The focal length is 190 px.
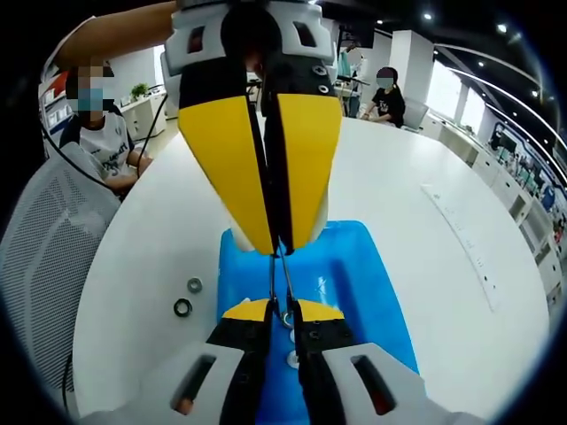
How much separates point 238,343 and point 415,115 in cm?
241.8

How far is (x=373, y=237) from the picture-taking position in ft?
0.705

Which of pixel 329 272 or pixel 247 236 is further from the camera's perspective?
pixel 329 272

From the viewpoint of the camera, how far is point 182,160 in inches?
12.77

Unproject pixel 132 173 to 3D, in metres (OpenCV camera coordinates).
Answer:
(-0.675, -0.190, 0.605)

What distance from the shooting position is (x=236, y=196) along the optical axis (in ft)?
0.167

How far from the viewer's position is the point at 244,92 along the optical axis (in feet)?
0.152

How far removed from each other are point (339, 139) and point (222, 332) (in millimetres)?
476

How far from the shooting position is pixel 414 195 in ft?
0.956

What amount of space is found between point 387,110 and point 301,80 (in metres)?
2.133

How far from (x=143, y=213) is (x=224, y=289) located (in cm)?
20.0

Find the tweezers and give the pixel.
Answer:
(273, 278)

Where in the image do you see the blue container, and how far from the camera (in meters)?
(354, 266), 0.160 meters

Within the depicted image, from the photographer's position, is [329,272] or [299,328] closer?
[299,328]

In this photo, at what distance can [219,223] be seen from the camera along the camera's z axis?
21.6 centimetres

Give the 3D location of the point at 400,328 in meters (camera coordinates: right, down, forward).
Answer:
(0.078, 0.076, 0.093)

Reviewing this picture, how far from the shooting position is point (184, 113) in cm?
4.3

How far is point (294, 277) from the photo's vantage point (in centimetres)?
17.0

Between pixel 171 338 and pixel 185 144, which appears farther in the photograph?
pixel 185 144
